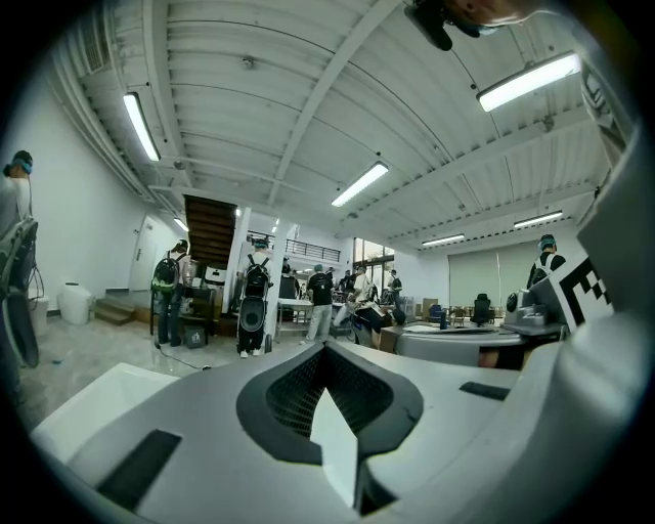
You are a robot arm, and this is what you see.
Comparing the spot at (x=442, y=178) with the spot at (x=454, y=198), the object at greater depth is the spot at (x=454, y=198).
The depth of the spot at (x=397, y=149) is 5.3 feet.
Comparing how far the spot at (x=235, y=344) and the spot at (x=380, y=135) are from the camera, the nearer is the spot at (x=380, y=135).
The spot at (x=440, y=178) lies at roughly 5.6 feet from the camera.
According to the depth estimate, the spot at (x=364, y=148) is 5.5 feet from the camera.
